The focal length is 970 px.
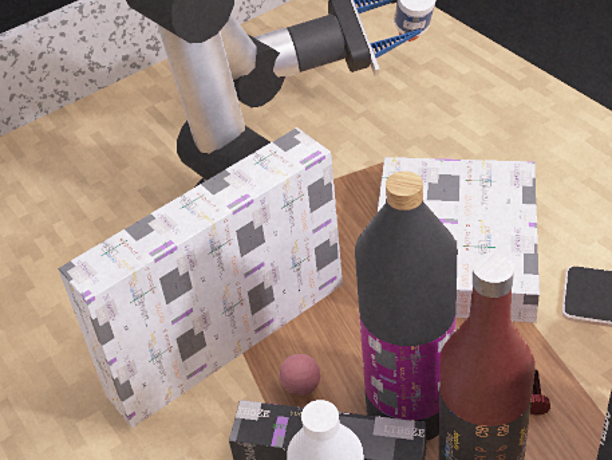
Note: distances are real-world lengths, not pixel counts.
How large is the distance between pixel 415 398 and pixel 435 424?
57mm

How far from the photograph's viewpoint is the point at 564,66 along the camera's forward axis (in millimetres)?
2641

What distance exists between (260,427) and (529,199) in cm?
42.2

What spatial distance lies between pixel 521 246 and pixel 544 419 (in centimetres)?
19.7

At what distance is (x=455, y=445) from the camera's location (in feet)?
2.82

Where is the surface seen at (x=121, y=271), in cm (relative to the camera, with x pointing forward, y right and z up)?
(89.5, -17.2, -3.9)

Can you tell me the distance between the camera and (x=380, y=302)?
84.3cm

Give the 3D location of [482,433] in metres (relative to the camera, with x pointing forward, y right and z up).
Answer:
(0.826, 0.146, -0.168)

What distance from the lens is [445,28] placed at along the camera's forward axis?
1482 mm

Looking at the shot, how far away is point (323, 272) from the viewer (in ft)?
3.60

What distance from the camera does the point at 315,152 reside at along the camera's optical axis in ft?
3.25

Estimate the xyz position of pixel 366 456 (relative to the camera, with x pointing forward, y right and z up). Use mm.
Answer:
(927, 56, -212)

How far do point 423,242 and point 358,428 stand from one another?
0.23 m

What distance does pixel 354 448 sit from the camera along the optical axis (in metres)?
0.82

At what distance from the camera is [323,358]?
3.494 ft

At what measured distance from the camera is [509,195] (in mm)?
1150
